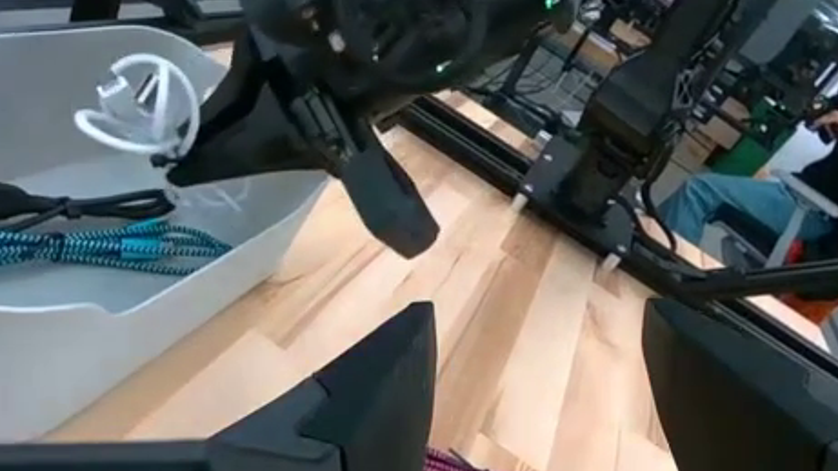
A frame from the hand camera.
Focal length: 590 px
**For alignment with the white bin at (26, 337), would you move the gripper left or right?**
left

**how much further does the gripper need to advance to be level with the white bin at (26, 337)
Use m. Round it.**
That'd be 0.06 m.

